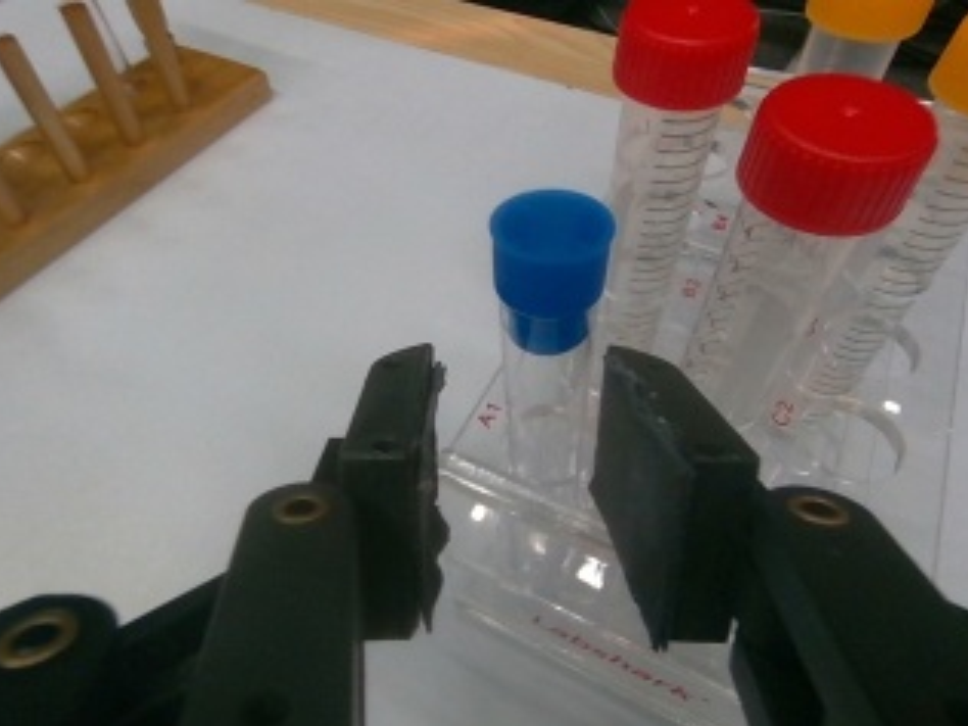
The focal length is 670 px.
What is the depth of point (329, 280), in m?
0.251
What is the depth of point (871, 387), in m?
0.126
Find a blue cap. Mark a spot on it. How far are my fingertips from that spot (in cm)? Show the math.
Where the fingertips would meet: at (505, 405), depth ≈ 11.2 cm
Blue cap: at (549, 225), depth ≈ 8.7 cm
Forward = object depth - fingertip depth = 8.7 - 11.2 = -2.5 cm
Right of the fingertips ≈ 0.4 cm
Down from the fingertips ≈ -2.5 cm
Total distance = sqrt(forward^2 + right^2 + down^2) = sqrt((-2.5)^2 + 0.4^2 + (-2.5)^2) = 3.6 cm
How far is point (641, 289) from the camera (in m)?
0.139
